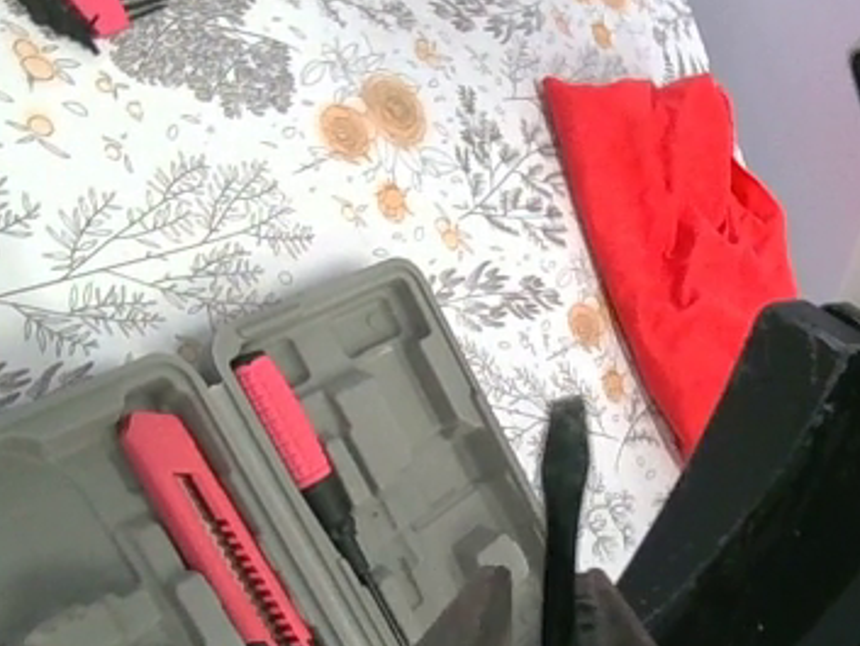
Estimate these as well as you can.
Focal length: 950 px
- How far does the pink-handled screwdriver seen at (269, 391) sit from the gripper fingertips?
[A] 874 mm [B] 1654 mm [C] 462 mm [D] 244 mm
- D
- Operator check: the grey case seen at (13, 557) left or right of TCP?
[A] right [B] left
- B
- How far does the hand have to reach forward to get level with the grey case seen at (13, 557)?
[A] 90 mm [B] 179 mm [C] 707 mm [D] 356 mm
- A
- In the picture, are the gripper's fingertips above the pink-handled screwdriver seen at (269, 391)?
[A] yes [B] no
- B
